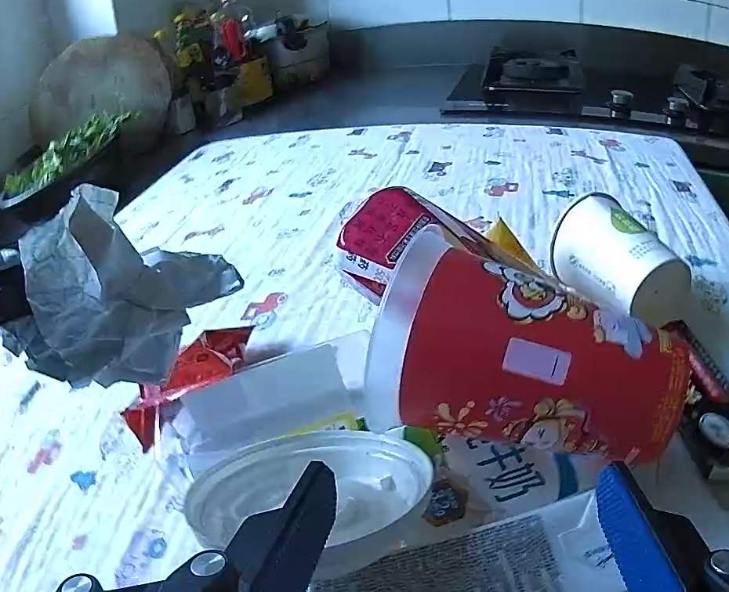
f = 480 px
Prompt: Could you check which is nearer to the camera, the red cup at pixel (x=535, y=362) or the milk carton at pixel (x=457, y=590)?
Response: the milk carton

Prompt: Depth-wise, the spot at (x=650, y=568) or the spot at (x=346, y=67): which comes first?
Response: the spot at (x=650, y=568)

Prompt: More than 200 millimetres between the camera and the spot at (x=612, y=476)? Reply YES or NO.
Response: NO

